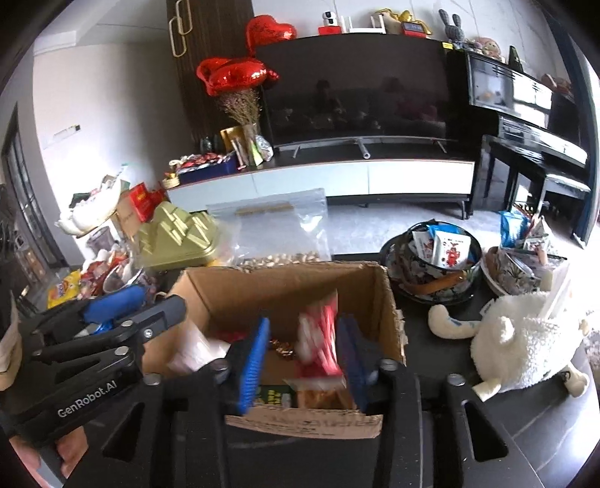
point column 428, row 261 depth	329 mm.
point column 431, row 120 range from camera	1117 mm.
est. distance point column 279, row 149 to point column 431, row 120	1025 mm.
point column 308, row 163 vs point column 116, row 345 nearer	Point column 116, row 345.
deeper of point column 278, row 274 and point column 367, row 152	Point column 367, row 152.
